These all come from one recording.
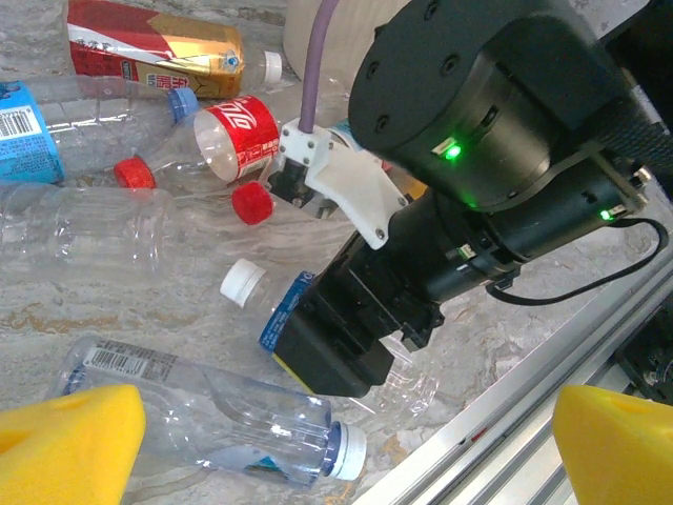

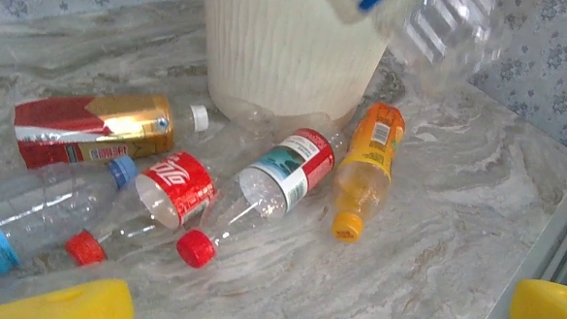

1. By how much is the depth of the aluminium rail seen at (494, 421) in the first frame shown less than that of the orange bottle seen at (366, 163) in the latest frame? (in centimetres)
7.7
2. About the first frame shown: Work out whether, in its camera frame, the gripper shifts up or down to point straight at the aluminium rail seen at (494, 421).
down
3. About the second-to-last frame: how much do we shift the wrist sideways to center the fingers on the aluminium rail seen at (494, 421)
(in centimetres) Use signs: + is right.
12.5
